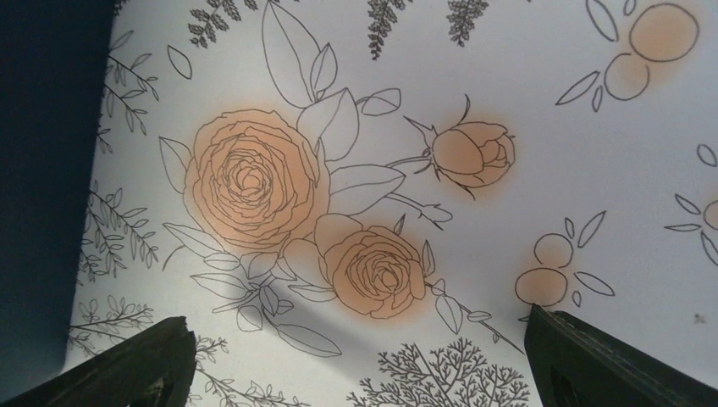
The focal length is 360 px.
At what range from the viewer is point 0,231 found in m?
0.086

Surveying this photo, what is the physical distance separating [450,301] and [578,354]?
31mm

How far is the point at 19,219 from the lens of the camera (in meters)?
0.089

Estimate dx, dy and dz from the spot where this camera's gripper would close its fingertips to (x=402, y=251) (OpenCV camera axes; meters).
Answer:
(0.009, -0.022, 0.001)

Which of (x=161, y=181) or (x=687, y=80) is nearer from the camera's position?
(x=687, y=80)

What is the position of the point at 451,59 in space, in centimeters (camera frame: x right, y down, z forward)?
(2.1, -3.3, 8.3)

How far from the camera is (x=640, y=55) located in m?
0.077

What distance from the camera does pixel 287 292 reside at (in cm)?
10.5

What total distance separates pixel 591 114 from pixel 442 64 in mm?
35

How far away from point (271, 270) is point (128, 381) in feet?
0.137

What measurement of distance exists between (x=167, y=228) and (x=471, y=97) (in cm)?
9.1

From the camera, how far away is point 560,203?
0.285 ft

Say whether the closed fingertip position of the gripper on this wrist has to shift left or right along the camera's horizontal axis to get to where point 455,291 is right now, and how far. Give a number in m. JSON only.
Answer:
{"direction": "right", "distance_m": 0.023}

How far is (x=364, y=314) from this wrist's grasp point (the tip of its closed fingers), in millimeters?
8

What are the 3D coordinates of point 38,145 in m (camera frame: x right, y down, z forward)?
(-0.077, -0.015, 0.086)

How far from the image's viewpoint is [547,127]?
83mm

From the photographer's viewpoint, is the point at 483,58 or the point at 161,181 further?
the point at 161,181

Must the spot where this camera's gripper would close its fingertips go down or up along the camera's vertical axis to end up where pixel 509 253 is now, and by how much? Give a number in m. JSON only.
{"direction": "up", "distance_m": 0.022}

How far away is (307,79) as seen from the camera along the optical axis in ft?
0.291

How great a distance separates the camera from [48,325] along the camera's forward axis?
11.2 centimetres

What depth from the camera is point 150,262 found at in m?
0.110

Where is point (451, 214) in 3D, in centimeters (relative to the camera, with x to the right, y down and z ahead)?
(2.3, 0.2, 9.2)

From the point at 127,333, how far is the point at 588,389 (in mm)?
132
